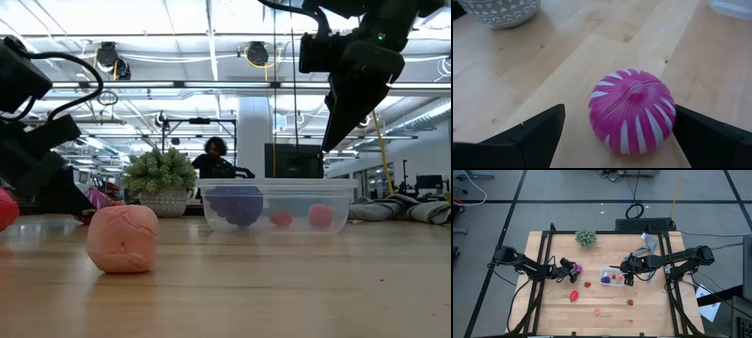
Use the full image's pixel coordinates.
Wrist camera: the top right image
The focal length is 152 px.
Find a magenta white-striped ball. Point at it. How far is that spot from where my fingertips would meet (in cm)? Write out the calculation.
Where the fingertips would meet: pixel (617, 111), depth: about 11.0 cm
Magenta white-striped ball: pixel (631, 111), depth: about 8.0 cm
Forward = object depth - fingertip depth = 8.0 - 11.0 = -3.0 cm
Right of the fingertips: about 0.5 cm
Down from the fingertips: about -0.5 cm
Distance = sqrt(forward^2 + right^2 + down^2) = sqrt((-3.0)^2 + 0.5^2 + (-0.5)^2) = 3.1 cm
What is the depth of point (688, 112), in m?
0.09
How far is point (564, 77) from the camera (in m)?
0.15
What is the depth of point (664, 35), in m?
0.17
